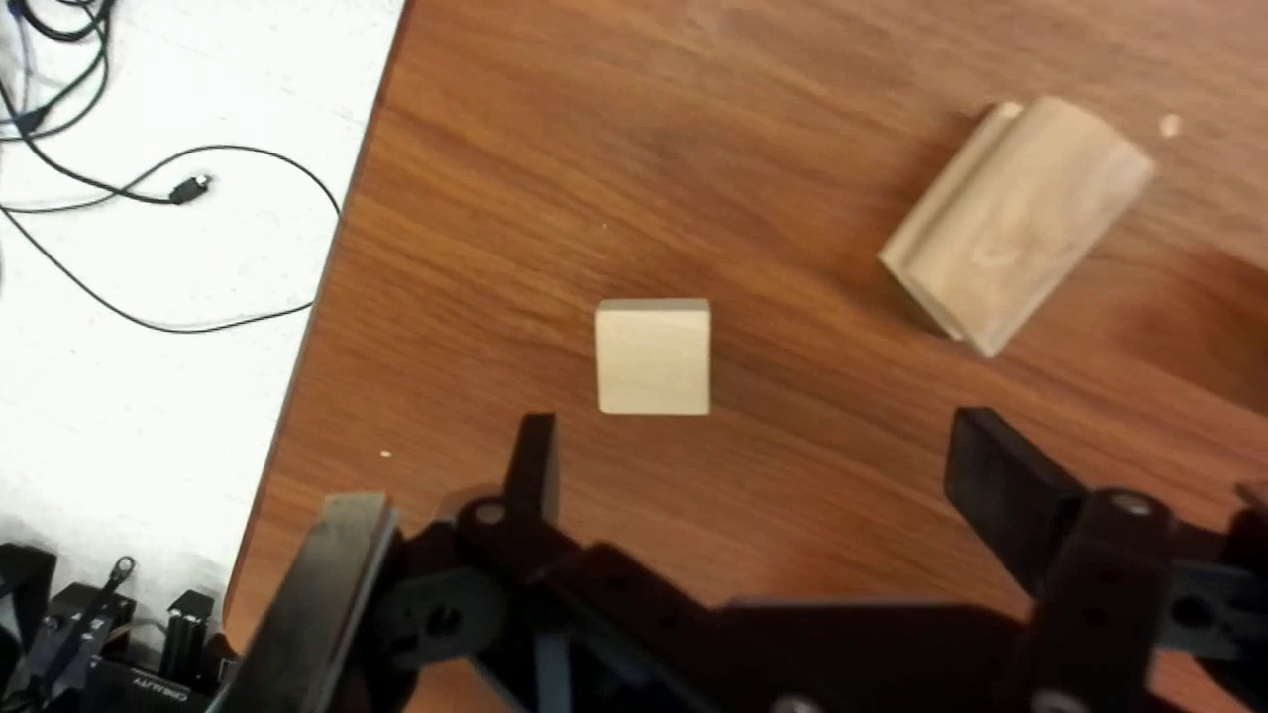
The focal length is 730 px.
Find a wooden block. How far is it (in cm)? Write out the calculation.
Pixel: (649, 330)
Edges: (652, 299), (652, 414)
Span in the image = 414 - 299 = 115 px
Actual span ≈ 3.0 cm
Distance = focal length × actual span / span in the image = 730 × 3.0 / 115 = 19.0 cm
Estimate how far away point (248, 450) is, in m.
1.10
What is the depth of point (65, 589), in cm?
116.6
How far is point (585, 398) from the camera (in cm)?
21.3
